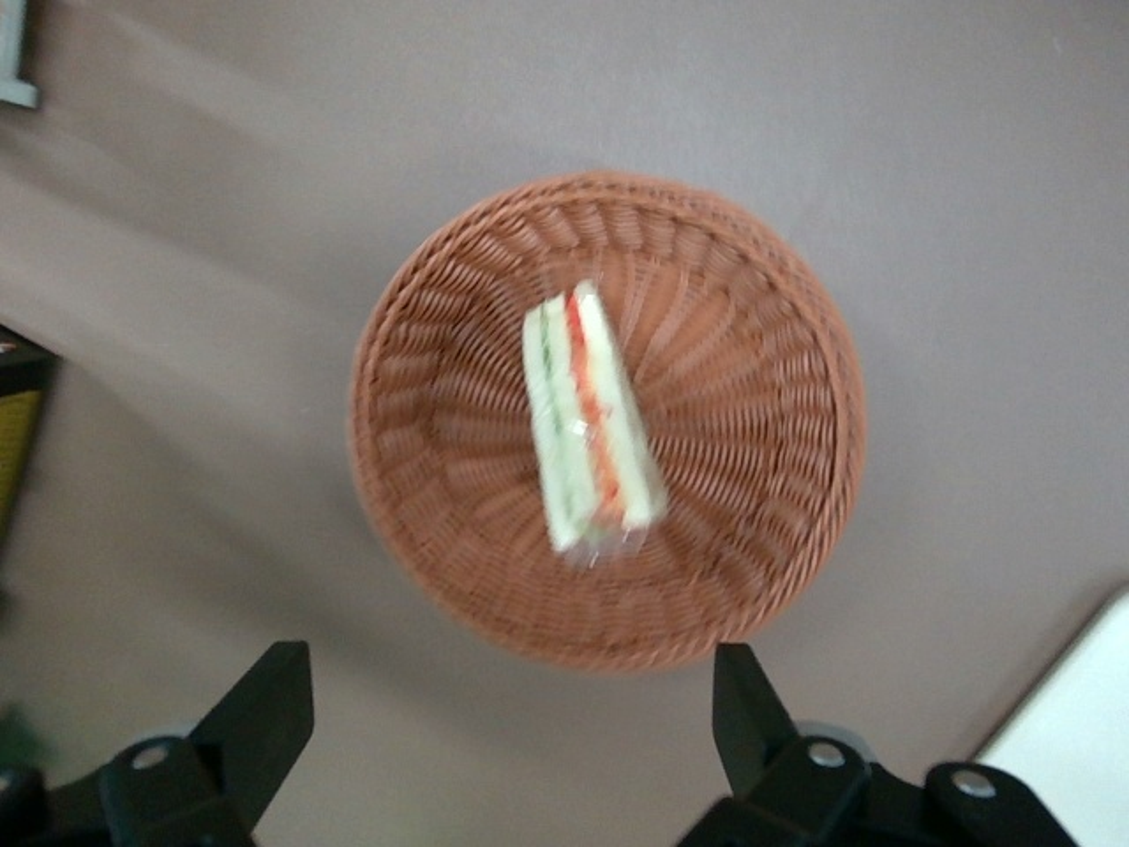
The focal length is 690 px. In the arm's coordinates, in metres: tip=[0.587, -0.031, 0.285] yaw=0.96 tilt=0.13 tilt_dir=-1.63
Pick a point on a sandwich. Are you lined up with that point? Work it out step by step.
Sandwich: at (586, 426)
Where the gripper would land: (584, 452)
Offset right in the image ≈ 0.001 m
Offset up in the image ≈ 0.011 m
Image right, in the arm's axes = (cos(yaw), sin(yaw)) = (cos(0.96), sin(0.96)) = (0.574, 0.819)
Image up, in the arm's axes = (-sin(yaw), cos(yaw)) = (-0.819, 0.574)
Move = offset right × image right + offset up × image up = 0.001 × (0.574, 0.819) + 0.011 × (-0.819, 0.574) = (-0.008, 0.007) m
Target = tip + move = (0.587, -0.031) + (-0.008, 0.007) = (0.579, -0.024) m
Distance to move = √((-0.008)² + 0.007²) = 0.011 m
Lined up (within 0.02 m)? 0.011 < 0.02, so yes
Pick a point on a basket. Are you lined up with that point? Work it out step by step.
Basket: at (777, 532)
Where the gripper would land: (584, 452)
Offset right in the image ≈ 0.111 m
Offset up in the image ≈ -0.068 m
Image right, in the arm's axes = (cos(yaw), sin(yaw)) = (cos(0.96), sin(0.96)) = (0.574, 0.819)
Image up, in the arm's axes = (-sin(yaw), cos(yaw)) = (-0.819, 0.574)
Move = offset right × image right + offset up × image up = 0.111 × (0.574, 0.819) + (-0.068) × (-0.819, 0.574) = (0.119, 0.052) m
Target = tip + move = (0.587, -0.031) + (0.119, 0.052) = (0.706, 0.021) m
Distance to move = √(0.119² + 0.052²) = 0.130 m
Lined up (within 0.02 m)? 0.130 ≥ 0.02, so no
